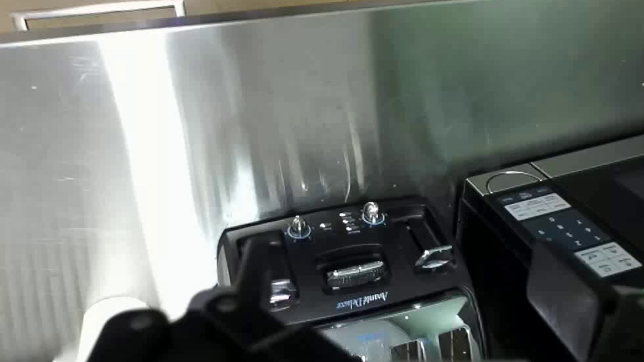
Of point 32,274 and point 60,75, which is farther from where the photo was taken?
point 32,274

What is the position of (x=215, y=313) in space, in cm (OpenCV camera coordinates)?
(-2.5, 3.1, 11.0)

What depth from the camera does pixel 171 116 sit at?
498mm

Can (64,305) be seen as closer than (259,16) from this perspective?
No

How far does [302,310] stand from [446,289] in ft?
0.529

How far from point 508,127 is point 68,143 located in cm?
51.9

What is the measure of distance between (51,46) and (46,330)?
364 millimetres

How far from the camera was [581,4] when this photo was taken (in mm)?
567

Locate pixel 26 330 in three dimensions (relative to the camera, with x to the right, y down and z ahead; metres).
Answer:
(-0.369, 0.186, 0.585)

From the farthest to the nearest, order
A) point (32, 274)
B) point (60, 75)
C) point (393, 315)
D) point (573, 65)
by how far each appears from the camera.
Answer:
point (573, 65) → point (32, 274) → point (393, 315) → point (60, 75)

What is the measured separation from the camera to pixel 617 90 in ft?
2.142

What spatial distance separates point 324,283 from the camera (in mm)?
516

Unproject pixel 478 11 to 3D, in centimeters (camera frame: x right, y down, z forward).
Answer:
(16.9, -18.3, 53.4)

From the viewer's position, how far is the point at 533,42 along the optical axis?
0.576 meters

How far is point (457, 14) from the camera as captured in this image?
52.9cm

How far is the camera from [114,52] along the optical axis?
450mm

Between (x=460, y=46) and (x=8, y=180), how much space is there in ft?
1.642

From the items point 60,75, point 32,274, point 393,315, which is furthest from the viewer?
point 32,274

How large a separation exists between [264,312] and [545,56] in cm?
58.3

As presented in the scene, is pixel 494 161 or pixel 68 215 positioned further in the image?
pixel 494 161

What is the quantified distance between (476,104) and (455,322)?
26.3cm

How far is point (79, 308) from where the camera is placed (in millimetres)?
589

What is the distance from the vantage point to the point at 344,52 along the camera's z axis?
0.515 metres
